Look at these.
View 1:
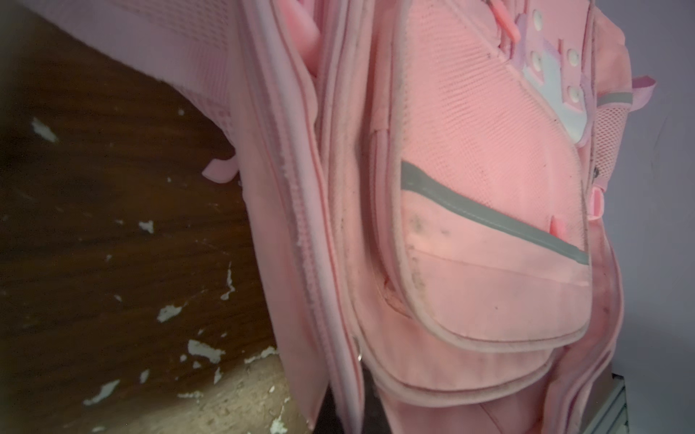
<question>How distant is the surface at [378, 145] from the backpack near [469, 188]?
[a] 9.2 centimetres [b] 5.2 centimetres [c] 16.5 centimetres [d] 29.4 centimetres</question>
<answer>[b]</answer>
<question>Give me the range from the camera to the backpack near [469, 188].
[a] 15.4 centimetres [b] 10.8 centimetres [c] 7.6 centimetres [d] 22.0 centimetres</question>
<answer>[b]</answer>
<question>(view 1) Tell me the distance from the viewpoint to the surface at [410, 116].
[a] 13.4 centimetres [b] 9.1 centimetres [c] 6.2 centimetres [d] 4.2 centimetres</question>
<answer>[b]</answer>
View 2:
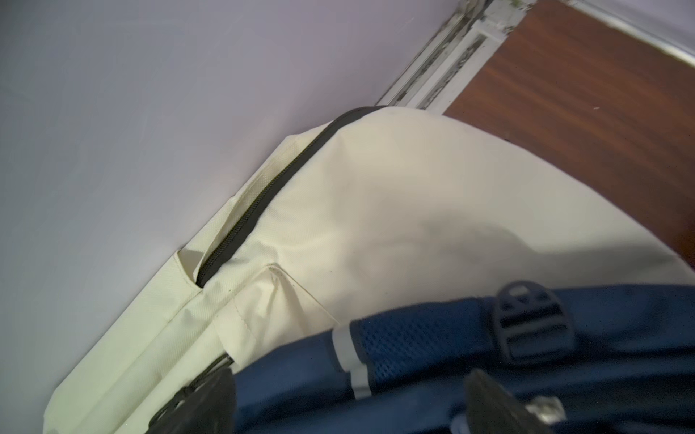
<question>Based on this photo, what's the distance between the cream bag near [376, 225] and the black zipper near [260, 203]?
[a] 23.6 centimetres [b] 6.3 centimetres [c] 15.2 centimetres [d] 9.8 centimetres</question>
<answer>[d]</answer>
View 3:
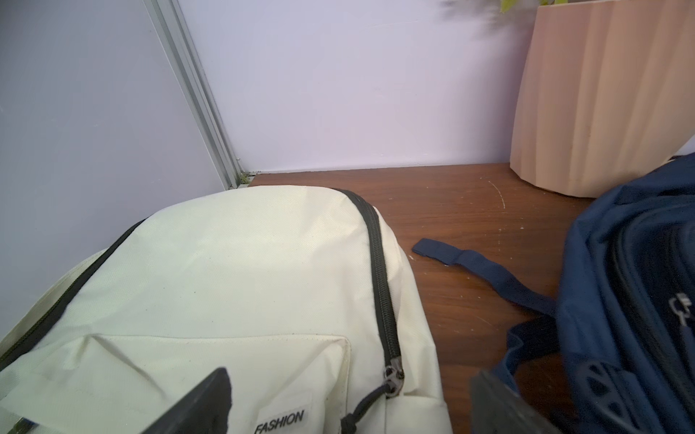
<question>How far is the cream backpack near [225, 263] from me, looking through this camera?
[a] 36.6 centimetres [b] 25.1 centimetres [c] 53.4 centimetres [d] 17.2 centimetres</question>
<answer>[b]</answer>
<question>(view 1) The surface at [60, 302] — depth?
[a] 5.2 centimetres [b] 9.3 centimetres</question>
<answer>[b]</answer>
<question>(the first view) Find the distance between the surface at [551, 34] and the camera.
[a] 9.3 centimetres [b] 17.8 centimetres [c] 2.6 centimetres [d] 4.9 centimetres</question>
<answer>[b]</answer>
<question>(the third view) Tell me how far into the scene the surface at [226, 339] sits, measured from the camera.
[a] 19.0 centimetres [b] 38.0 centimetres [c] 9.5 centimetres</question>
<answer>[a]</answer>
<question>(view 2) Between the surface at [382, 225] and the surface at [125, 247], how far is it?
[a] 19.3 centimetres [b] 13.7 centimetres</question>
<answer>[a]</answer>
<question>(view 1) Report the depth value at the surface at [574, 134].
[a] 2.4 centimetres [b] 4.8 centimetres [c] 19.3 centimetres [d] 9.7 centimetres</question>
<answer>[c]</answer>
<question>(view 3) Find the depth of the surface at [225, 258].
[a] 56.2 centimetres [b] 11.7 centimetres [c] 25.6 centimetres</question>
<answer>[c]</answer>
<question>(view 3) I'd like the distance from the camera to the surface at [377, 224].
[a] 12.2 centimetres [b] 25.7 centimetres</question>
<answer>[b]</answer>
